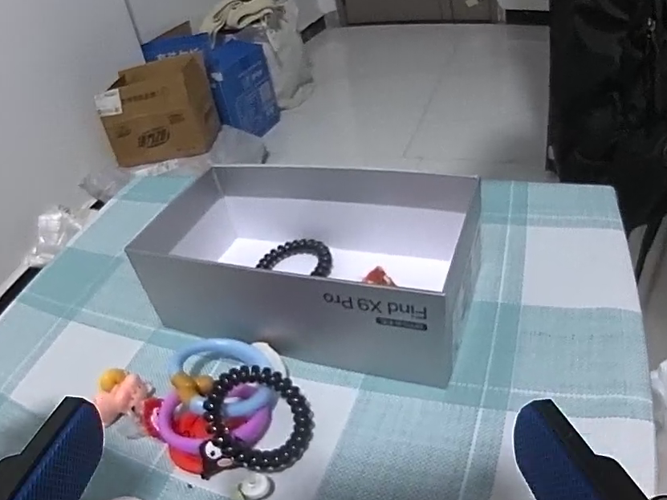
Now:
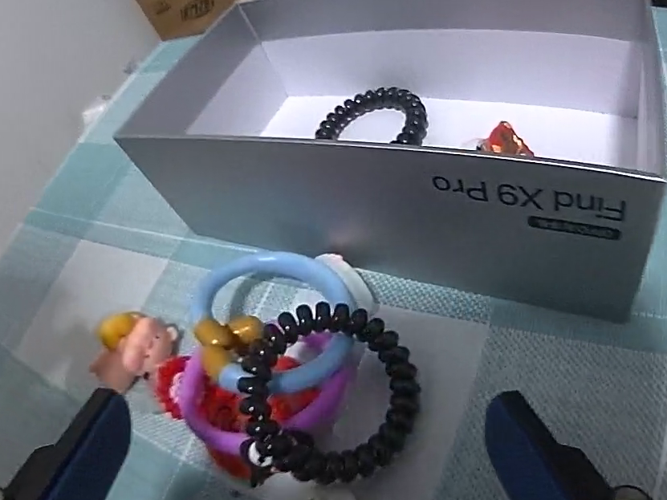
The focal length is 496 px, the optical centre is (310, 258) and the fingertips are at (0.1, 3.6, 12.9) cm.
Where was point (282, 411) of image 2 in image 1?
[226, 429]
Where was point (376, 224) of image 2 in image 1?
[289, 322]
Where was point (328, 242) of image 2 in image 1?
[259, 334]
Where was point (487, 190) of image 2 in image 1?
[352, 302]
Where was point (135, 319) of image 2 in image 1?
[124, 374]
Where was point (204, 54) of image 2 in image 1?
[186, 200]
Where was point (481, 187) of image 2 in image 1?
[349, 300]
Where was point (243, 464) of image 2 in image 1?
[199, 459]
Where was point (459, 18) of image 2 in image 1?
[359, 196]
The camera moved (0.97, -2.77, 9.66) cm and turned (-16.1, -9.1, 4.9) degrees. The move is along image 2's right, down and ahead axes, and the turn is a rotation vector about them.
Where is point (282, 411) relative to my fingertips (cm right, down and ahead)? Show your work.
Match in image 1: (226, 429)
Lens distortion: too large to triangulate
Depth by eye ≈ 14.1 cm
Right of the camera ≈ -0.8 cm
Down from the camera ≈ 4.5 cm
From the fingertips = (right, down, depth) - fingertips = (-0.8, 4.5, 14.1) - (0.1, 3.6, 12.9) = (-0.9, 0.9, 1.2) cm
Would closing now pinch that exact spot? maybe
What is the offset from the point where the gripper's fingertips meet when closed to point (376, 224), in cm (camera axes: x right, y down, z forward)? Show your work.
Match in image 1: (289, 322)
Lens distortion: small
With the camera's turn undone = (289, 322) rotated by (16.1, 9.1, -4.9) degrees = (368, 180)
Shift in y = 180 - 224 = -44 px
Pixels from centre = 180 - 258 = -78 px
Depth = (focal length × move down - pixels from centre × move ahead) / shift = (496 × (-2.77) - (-78) × 9.66) / (-44) = (-1373.92 - (-753.48)) / (-44) = -620.44 / (-44) = 14.1 cm
Right of the camera = (x - centre x) × depth / focal length = (376 - 310) × 14.1 / 496 = 1.9 cm
Down from the camera = (y - centre y) × depth / focal length = (224 - 258) × 14.1 / 496 = -1.0 cm
From the fingertips = (right, down, depth) - fingertips = (1.9, -1.0, 14.1) - (0.1, 3.6, 12.9) = (1.8, -4.6, 1.2) cm
Would closing now pinch that exact spot? no
